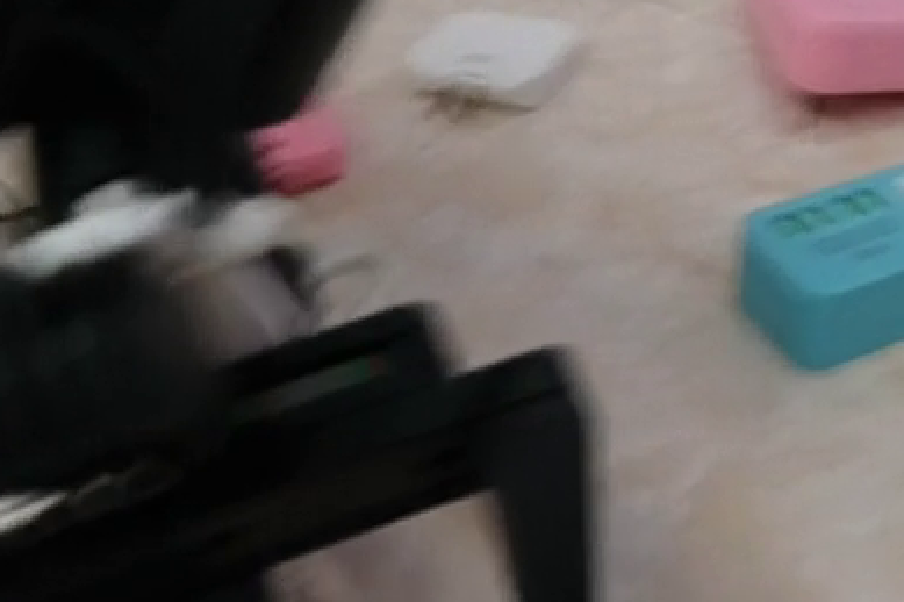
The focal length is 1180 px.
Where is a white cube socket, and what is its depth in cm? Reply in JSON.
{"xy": [477, 56], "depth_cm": 49.3}
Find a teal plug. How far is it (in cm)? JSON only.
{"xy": [874, 261], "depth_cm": 35.4}
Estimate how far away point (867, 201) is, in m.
0.377
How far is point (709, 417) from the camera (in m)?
0.354
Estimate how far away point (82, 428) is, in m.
0.123
